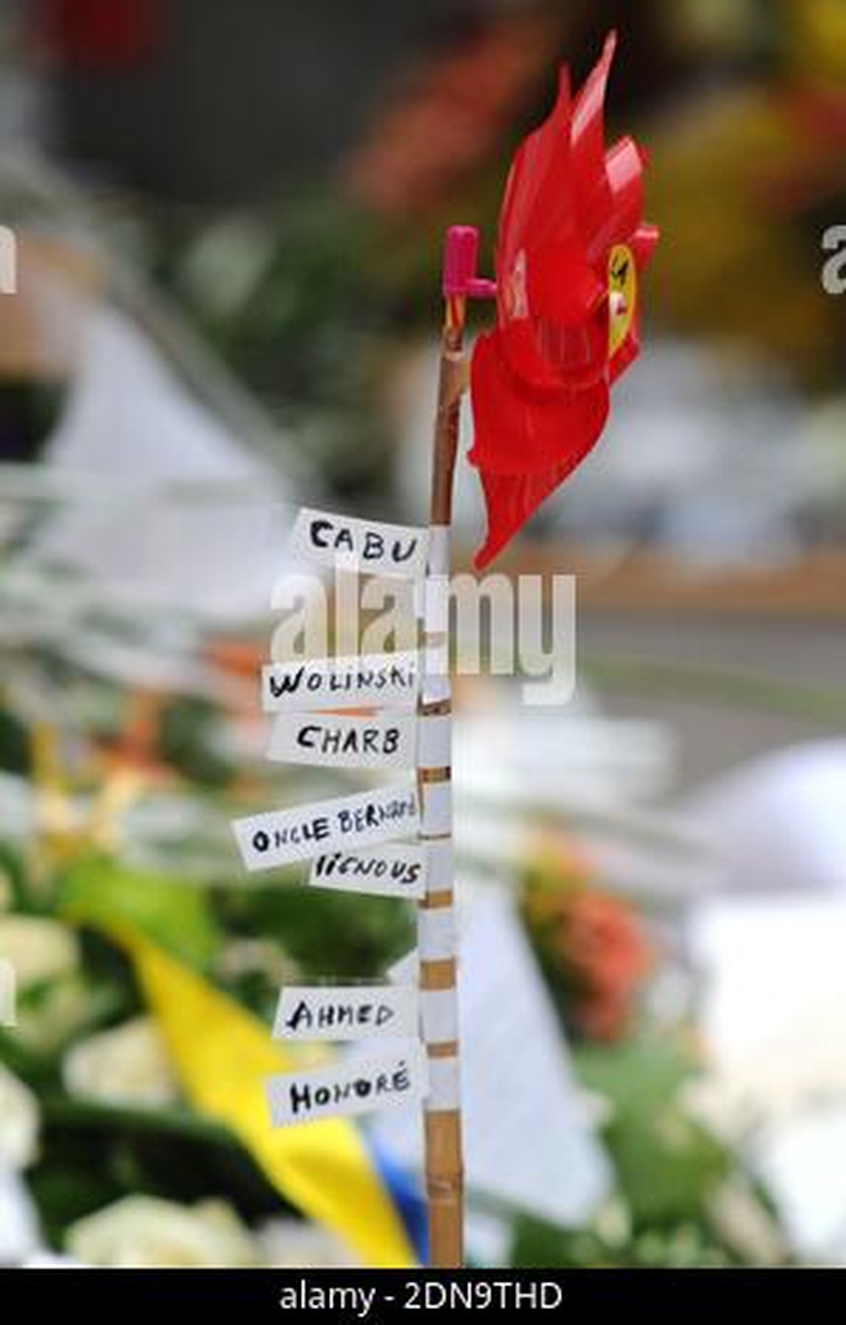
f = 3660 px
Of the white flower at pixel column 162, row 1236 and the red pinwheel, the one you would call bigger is the red pinwheel.
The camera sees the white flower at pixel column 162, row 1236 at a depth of 129 cm.
